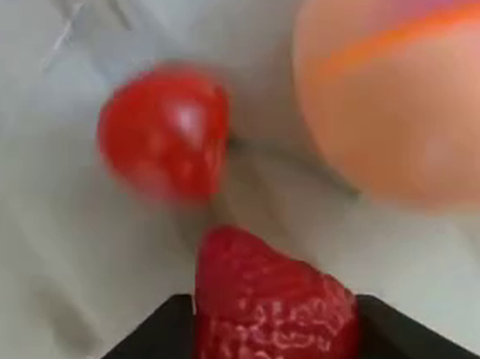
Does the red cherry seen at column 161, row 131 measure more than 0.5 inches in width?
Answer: yes
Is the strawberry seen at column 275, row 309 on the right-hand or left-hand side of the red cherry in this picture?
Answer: right
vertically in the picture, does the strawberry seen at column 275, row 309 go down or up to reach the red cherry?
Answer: up
